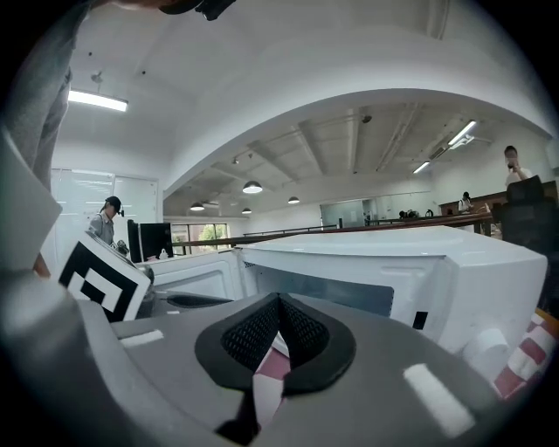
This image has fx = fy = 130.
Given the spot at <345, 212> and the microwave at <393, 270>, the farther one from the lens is the spot at <345, 212>.
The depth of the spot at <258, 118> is 4 feet.
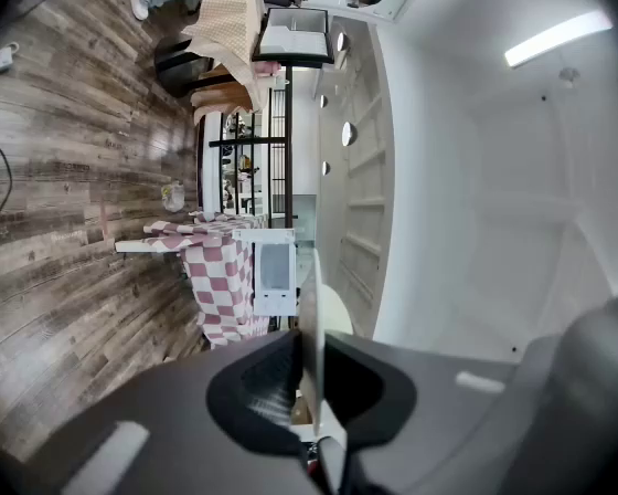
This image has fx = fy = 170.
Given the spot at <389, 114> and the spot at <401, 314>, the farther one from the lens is the spot at <401, 314>.
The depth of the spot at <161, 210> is 3 feet.
